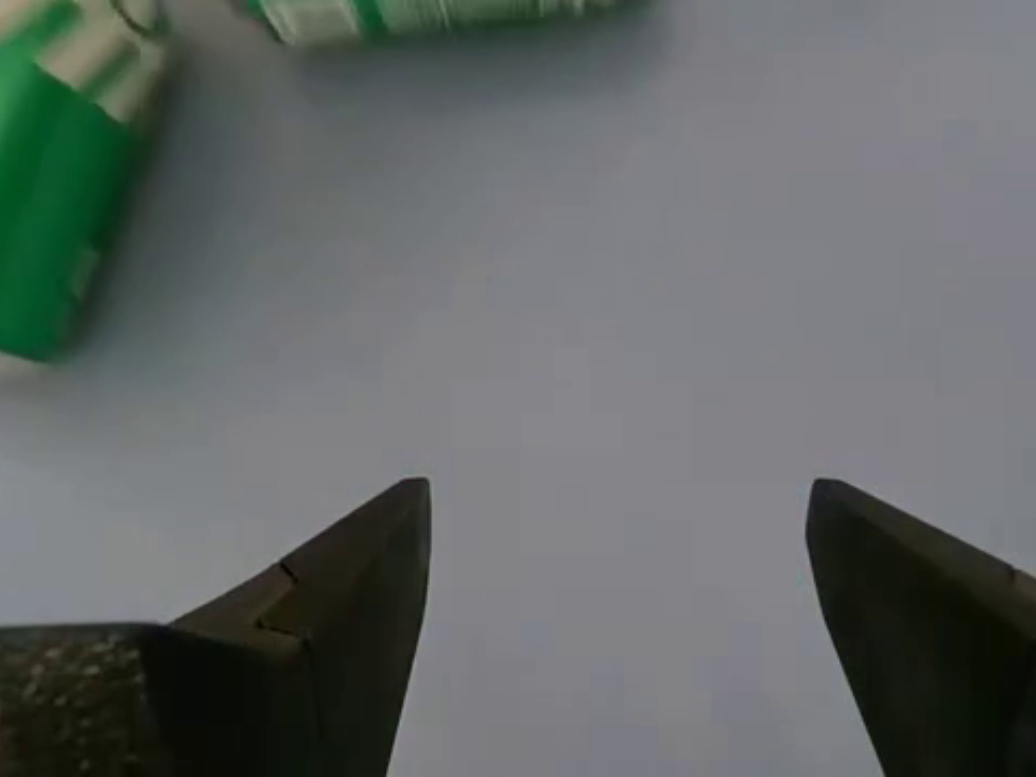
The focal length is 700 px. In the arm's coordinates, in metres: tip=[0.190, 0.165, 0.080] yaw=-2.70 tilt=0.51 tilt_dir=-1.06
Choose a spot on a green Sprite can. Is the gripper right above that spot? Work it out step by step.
Green Sprite can: at (9, 96)
Spot straight below the gripper: (609, 508)
Error right in the picture ~ -0.153 m
Error up in the picture ~ 0.104 m
Picture right, in the arm's axes = (cos(yaw), sin(yaw)) = (cos(-2.70), sin(-2.70)) = (-0.904, -0.427)
Picture up, in the arm's axes = (-sin(yaw), cos(yaw)) = (0.427, -0.904)
Move = error right * picture right + error up * picture up = -0.153 * (-0.904, -0.427) + 0.104 * (0.427, -0.904) = (0.183, -0.029) m
Goal = tip + move = (0.190, 0.165) + (0.183, -0.029) = (0.373, 0.136) m
Distance to move = sqrt(0.183**2 + (-0.029)**2) = 0.185 m
Lined up (within 0.02 m)? 0.185 >= 0.02, so no
